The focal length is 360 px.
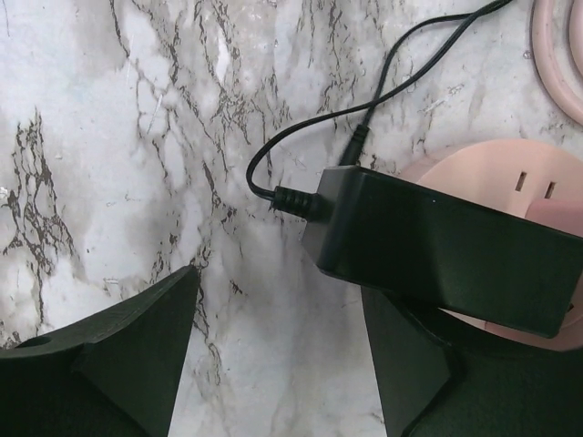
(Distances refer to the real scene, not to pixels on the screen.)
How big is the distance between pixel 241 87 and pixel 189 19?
1.40 inches

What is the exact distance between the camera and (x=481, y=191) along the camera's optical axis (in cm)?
13.7

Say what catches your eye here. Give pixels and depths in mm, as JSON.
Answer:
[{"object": "tabletop", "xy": [118, 136], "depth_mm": 155}, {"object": "black adapter plug", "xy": [446, 245], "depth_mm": 93}]

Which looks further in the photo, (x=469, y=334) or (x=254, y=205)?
(x=254, y=205)

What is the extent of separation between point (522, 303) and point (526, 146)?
0.071 metres

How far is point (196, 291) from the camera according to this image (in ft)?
0.481

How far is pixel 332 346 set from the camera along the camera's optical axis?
0.173 m

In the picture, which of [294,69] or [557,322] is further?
[294,69]

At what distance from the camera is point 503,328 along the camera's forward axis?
0.116 meters

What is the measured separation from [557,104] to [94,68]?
20.9 cm

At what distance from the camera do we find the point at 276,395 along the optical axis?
174 mm

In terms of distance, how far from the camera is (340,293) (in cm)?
16.9

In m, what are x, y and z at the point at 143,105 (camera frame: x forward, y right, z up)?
(0.154, -0.066, 0.051)

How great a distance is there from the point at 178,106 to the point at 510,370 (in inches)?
5.96

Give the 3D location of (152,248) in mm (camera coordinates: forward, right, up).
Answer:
(162, -65, -11)

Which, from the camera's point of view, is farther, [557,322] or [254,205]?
[254,205]

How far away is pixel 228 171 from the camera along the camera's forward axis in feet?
0.523

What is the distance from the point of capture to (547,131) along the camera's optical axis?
0.543ft
